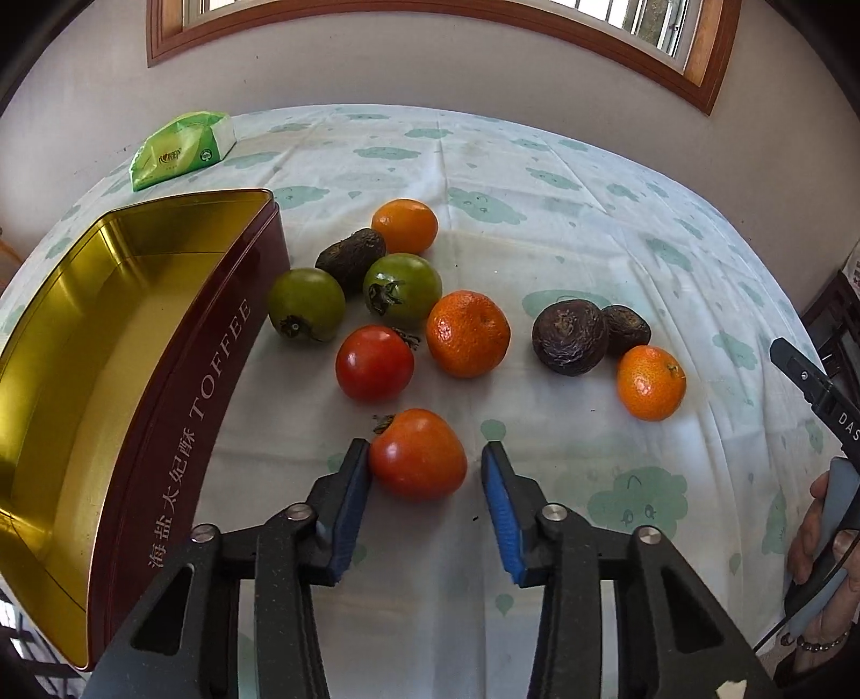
Q: Would pushing the small red tomato at (x=374, y=365) to the left, as seen from the camera, move it toward the dark wrinkled fruit at (x=568, y=333)?
A: no
Q: If x increases rightward in the image, is the image x of the green tissue pack minus the image x of the small red tomato at (x=374, y=365) positive or negative?
A: negative
Q: If the dark wrinkled fruit at (x=568, y=333) slides left in the image, does the sideways gap between it and the green tissue pack get smaller?
A: yes
Q: Zoomed in at the top of this image and scrolling down, which of the green tissue pack or the dark wrinkled fruit at (x=568, y=333) comes into view first?
A: the green tissue pack
Q: Which is safer from a crop that removes the top part of the photo, the dark wrinkled fruit at (x=568, y=333) or the green tissue pack?
A: the dark wrinkled fruit
Q: If the green tissue pack were moved to exactly where the dark wrinkled fruit at (x=568, y=333) is, would it look bigger in the photo?
A: yes
